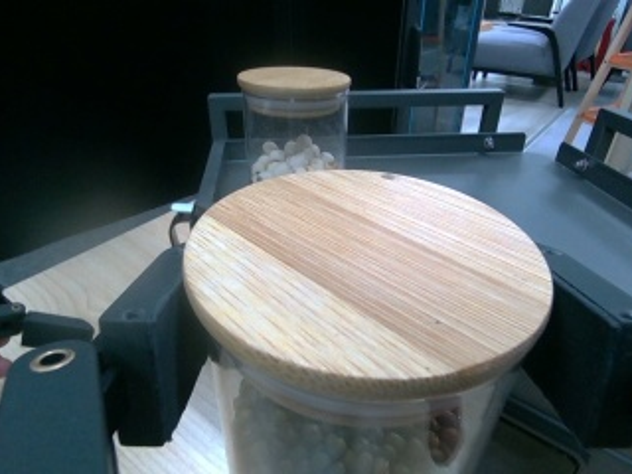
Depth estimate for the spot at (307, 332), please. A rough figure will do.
Looking through the camera, the spot at (307, 332) is about 6 centimeters away.
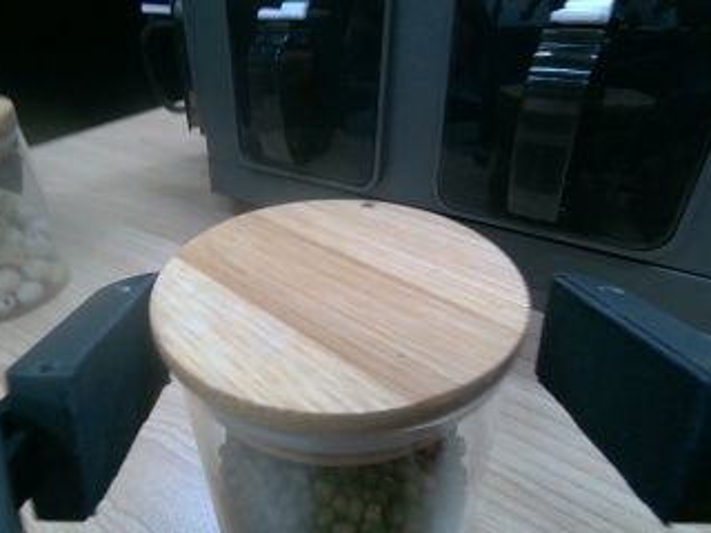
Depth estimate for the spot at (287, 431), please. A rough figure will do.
Looking through the camera, the spot at (287, 431) is about 8 centimeters away.
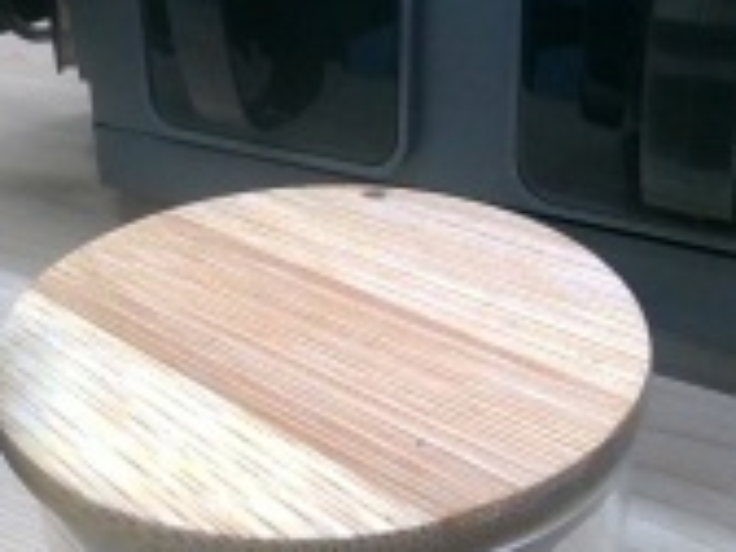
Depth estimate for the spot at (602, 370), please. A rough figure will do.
Looking through the camera, the spot at (602, 370) is about 11 centimeters away.
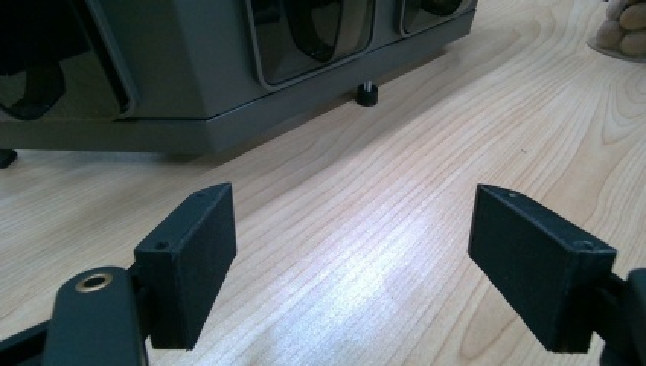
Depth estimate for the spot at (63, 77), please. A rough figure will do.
Looking through the camera, the spot at (63, 77) is about 13 centimeters away.
